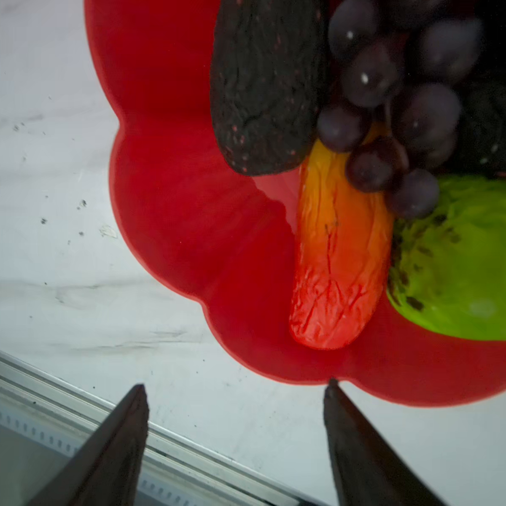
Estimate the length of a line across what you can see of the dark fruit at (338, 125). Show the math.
Real size ≈ 1.8 cm
Edges: (317, 118), (365, 136)
Size in the image = sqrt((365 - 317)^2 + (136 - 118)^2) = 51 px
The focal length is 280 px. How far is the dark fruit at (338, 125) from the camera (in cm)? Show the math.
Distance from the camera = focal length * real size / size in the image = 280 * 1.8 / 51 = 9.9 cm
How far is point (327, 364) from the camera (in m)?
0.155
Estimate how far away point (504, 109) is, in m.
0.093
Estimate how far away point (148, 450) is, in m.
0.309
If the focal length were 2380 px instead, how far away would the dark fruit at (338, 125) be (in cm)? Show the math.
Distance from the camera = focal length * real size / size in the image = 2380 * 1.8 / 51 = 84.0 cm
